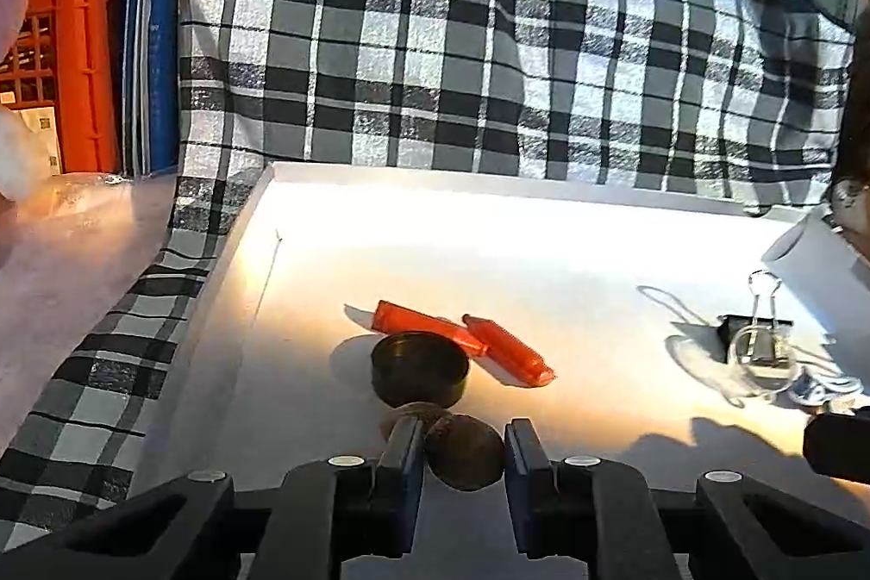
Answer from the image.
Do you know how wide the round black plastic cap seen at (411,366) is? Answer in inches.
1.3 inches
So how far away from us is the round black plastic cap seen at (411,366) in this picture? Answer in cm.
21.8 centimeters
